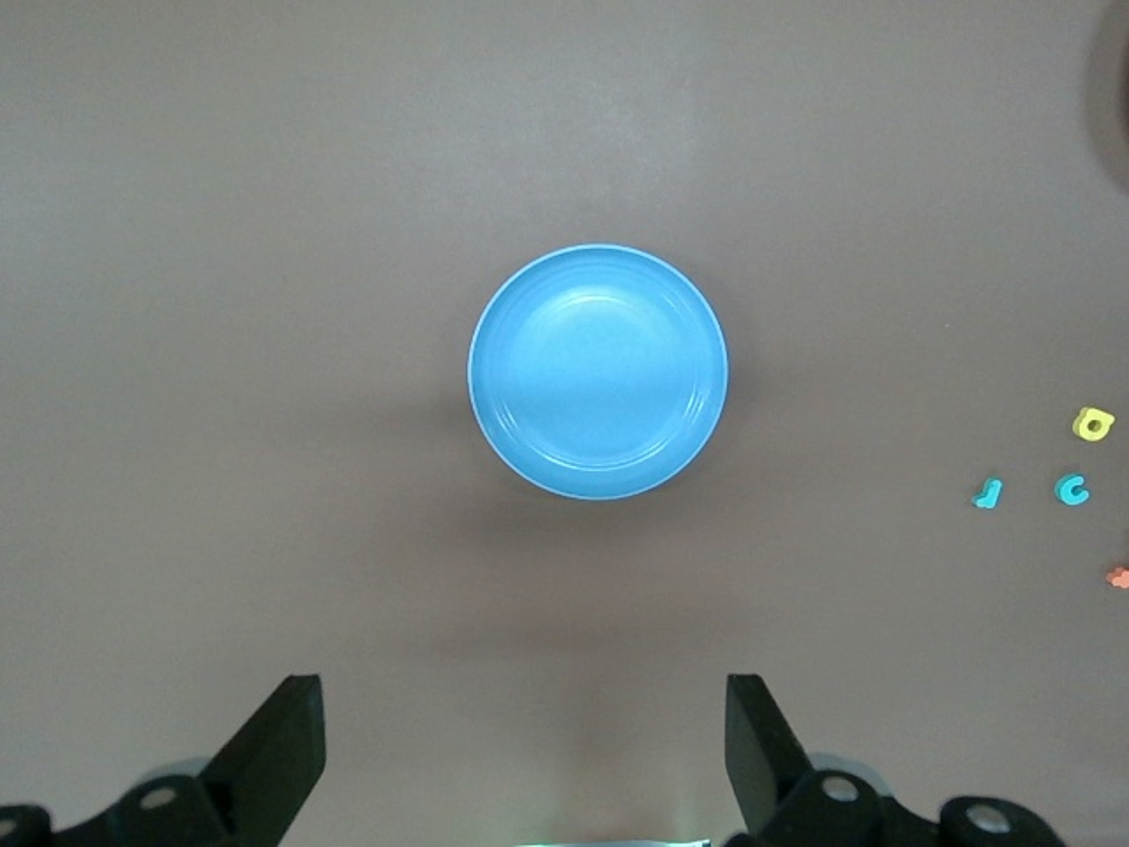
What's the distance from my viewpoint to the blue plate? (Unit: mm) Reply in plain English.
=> Maybe 537 mm.
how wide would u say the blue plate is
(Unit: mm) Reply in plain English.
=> I'd estimate 197 mm.
